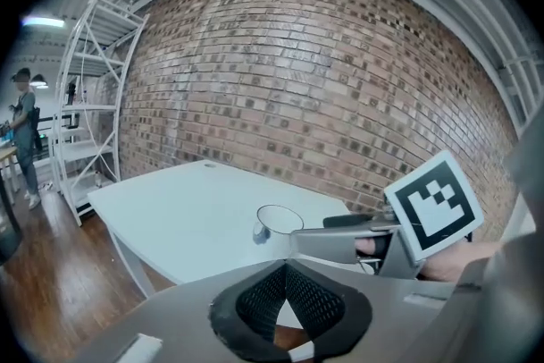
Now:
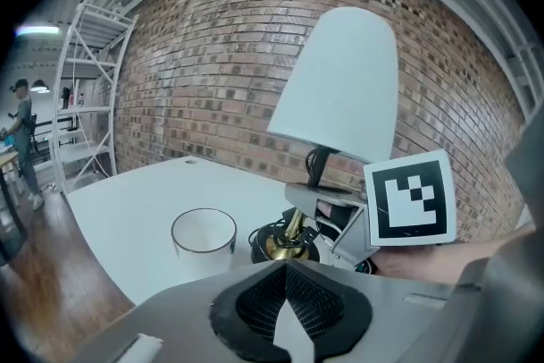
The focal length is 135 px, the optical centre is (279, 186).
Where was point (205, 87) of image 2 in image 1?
[224, 94]
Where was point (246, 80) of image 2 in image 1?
[266, 92]
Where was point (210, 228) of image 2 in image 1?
[272, 221]
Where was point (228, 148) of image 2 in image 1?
[245, 154]
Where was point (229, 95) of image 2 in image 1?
[248, 104]
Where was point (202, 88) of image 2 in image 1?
[220, 95]
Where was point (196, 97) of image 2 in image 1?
[214, 104]
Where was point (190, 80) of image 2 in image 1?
[208, 86]
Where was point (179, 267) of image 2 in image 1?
[241, 257]
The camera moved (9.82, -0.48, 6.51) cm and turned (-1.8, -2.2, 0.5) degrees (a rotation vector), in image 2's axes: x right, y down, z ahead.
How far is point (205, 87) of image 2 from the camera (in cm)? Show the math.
In image 1: (224, 94)
Lens distortion: too large to triangulate
Depth ≈ 53.7 cm
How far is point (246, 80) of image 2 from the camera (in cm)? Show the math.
In image 1: (266, 92)
Lens distortion: too large to triangulate
Depth ≈ 50.6 cm
